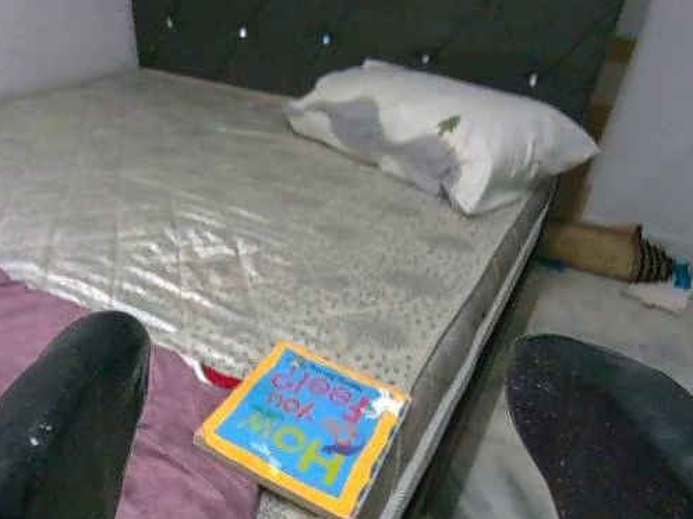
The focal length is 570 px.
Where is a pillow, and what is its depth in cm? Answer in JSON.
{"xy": [474, 144], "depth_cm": 108.9}
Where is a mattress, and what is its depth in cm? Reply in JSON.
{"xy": [158, 196], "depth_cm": 107.4}
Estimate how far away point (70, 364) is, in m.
0.078
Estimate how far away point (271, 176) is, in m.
1.184
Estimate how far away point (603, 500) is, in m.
0.075
